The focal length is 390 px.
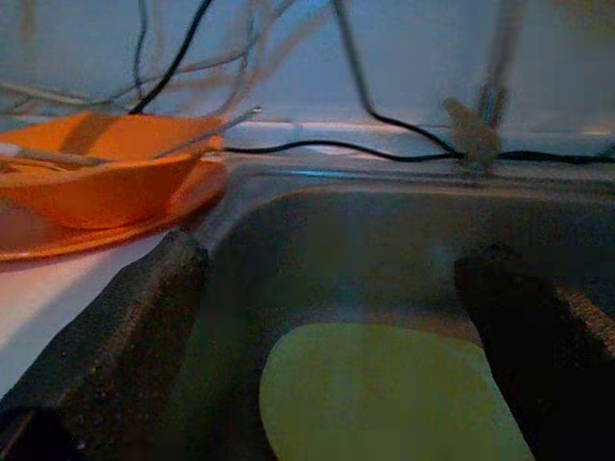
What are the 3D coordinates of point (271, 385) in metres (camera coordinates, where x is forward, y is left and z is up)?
(0.335, 0.032, -0.139)

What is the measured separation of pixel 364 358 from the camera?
14.08 inches

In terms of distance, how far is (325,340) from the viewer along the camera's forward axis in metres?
0.39

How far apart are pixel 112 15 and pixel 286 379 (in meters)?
0.41

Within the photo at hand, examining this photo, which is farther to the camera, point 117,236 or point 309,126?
point 309,126

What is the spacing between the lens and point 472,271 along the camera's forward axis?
0.09 meters

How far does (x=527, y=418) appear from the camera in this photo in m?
0.07

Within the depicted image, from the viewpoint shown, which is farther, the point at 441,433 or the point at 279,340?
the point at 279,340

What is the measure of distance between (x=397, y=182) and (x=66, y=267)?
11.25 inches

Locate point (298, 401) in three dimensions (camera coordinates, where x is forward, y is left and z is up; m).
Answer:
(0.320, 0.008, -0.146)

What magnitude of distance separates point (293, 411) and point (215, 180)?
0.20m

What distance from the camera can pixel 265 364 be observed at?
354 mm

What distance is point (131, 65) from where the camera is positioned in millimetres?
426

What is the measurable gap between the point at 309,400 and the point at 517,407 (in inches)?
10.60

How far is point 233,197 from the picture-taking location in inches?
13.52

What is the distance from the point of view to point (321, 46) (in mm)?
400

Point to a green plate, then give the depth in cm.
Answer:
(384, 394), 31.7 cm

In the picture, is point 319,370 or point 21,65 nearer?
point 319,370
